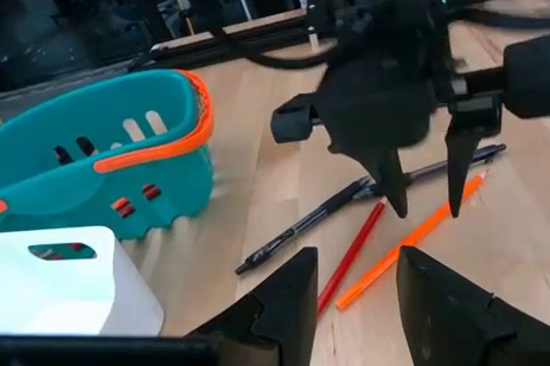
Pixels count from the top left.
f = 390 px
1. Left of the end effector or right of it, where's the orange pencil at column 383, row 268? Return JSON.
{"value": "right"}
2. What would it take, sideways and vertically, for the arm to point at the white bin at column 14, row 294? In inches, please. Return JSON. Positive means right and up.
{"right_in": -9.9, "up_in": -4.6}
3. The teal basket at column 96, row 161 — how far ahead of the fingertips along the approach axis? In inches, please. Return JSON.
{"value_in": 6.9}
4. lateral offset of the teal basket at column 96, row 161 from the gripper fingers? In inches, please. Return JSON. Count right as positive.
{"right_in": -7.0}
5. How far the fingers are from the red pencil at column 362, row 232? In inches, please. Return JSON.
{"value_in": 7.7}
